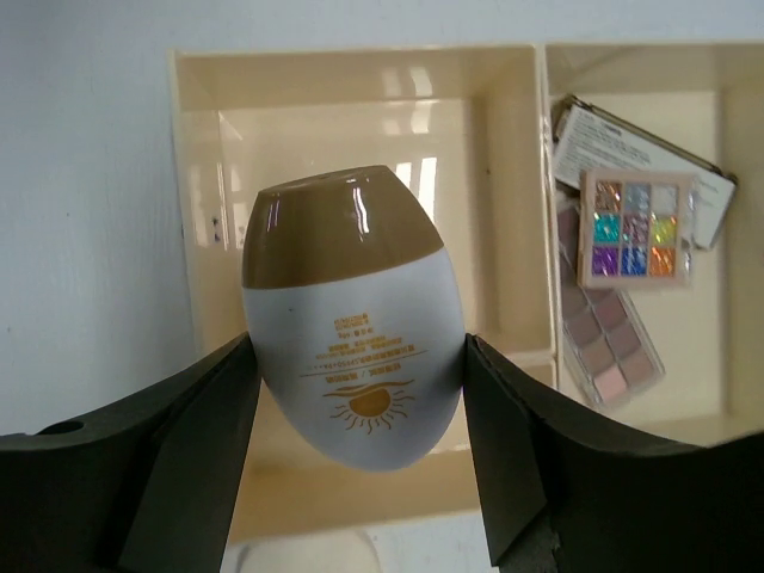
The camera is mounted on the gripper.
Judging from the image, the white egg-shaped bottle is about 7.8 centimetres long.
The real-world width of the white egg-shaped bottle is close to 5.4 centimetres.
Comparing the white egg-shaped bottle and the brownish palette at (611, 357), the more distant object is the brownish palette.
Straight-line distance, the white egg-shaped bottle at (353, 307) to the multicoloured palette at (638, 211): 24.3 centimetres.
